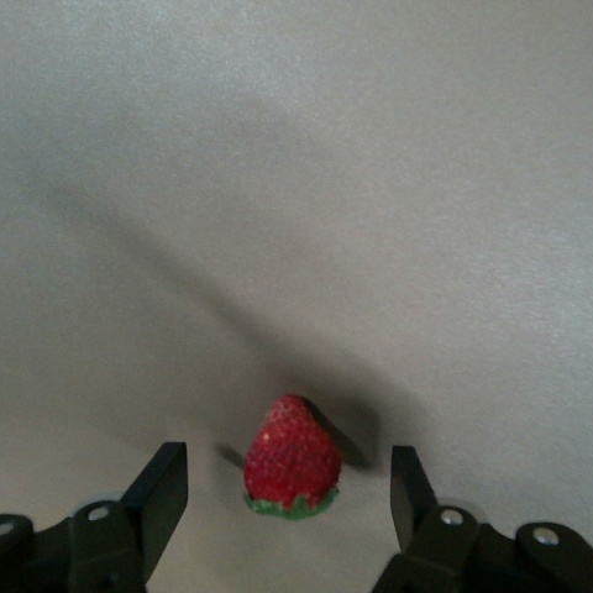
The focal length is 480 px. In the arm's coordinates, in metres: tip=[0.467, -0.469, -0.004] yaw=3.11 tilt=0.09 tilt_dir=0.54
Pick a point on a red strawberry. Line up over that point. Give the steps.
Red strawberry: pixel (294, 460)
Going straight down, the gripper lands at: (288, 482)
Gap right in the picture ≈ 0.005 m
Gap up in the picture ≈ 0.019 m
Picture right, in the arm's axes = (cos(yaw), sin(yaw)) = (cos(3.11), sin(3.11)) = (-1.000, 0.032)
Picture up, in the arm's axes = (-sin(yaw), cos(yaw)) = (-0.032, -1.000)
Move = gap right · picture right + gap up · picture up = 0.005 · (-1.000, 0.032) + 0.019 · (-0.032, -1.000) = (-0.006, -0.019) m
New position = tip + move = (0.467, -0.469) + (-0.006, -0.019) = (0.461, -0.488) m
Distance to move = √((-0.006)² + (-0.019)²) = 0.01992 m
Already lined up (within 0.02 m)? 0.01992 < 0.02, so yes
